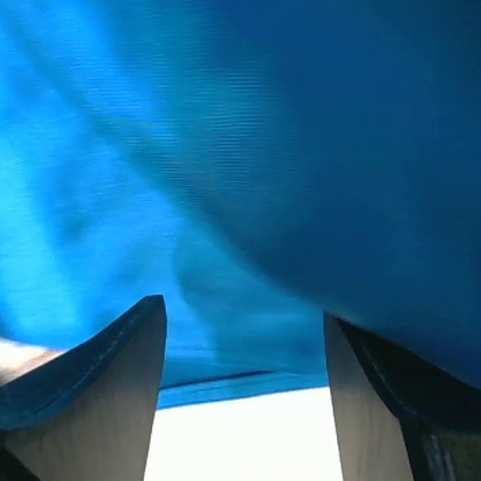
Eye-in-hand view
How far is the fingertip position from the cloth at (406, 122), in m? Tell me briefly.
=> Around 0.070 meters to the cloth at (406, 122).
